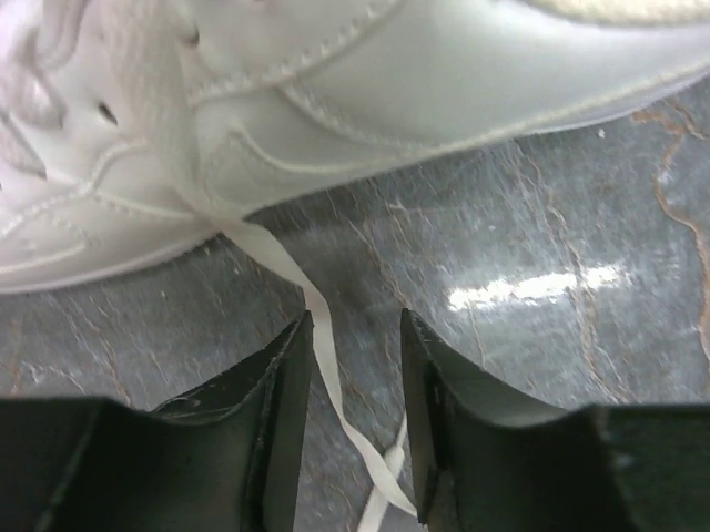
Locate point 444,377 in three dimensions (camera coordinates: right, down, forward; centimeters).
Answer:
(1.7, 2.3, 9.1)

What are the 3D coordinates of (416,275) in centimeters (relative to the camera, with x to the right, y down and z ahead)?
(2.0, 0.3, 16.1)

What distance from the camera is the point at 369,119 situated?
6.7 cm

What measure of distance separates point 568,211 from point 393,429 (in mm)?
106

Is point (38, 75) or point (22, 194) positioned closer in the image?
point (38, 75)

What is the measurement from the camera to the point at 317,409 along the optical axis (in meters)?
0.174

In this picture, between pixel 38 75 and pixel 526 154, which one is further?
pixel 526 154

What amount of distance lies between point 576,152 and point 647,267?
49 mm

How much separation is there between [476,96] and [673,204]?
125 mm

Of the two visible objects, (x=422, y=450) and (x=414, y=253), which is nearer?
(x=422, y=450)

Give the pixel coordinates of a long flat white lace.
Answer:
(321, 355)

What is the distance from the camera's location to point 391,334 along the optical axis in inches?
6.53

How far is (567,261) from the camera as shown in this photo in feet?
0.512

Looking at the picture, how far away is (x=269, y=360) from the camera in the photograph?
3.95 inches

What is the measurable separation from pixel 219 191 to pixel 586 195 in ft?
0.410

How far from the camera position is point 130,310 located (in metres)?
0.172

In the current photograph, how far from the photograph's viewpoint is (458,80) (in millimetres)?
61

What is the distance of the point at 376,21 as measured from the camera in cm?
5.0
